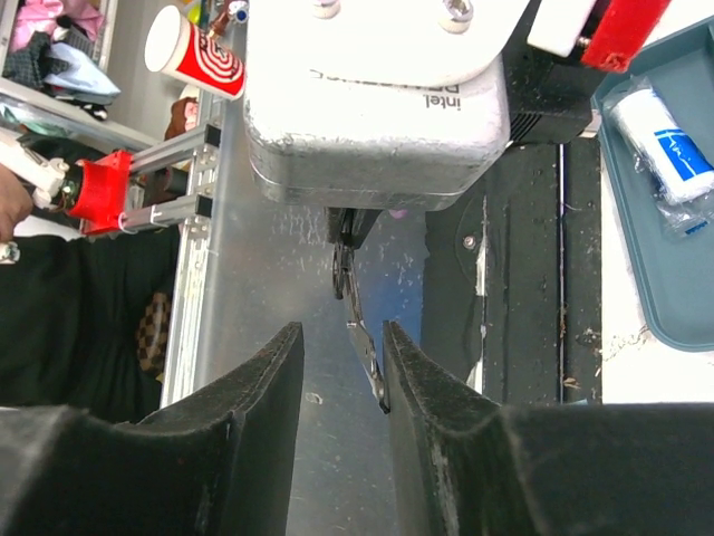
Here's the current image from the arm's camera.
[request] please estimate depth for the point at <517, 162>
Use centimeters. Just the number.
[reply] 38.8
[request] Estimate how far from the lens the point at <613, 338> is. Use centimeters. Just the number.
[reply] 32.1
[request] Tell me the distance from the viewpoint to the point at <348, 403>. Use centimeters. Just the number.
[reply] 46.2
[request] whats closer to the camera the point at <692, 384> or the point at <423, 229>
[reply] point at <692, 384>
[request] Quick one: depth of the point at <597, 187> in centimeters? Just the number.
[reply] 34.6
[request] Depth to the point at <621, 363>, please. Use centimeters. Just the number.
[reply] 31.5
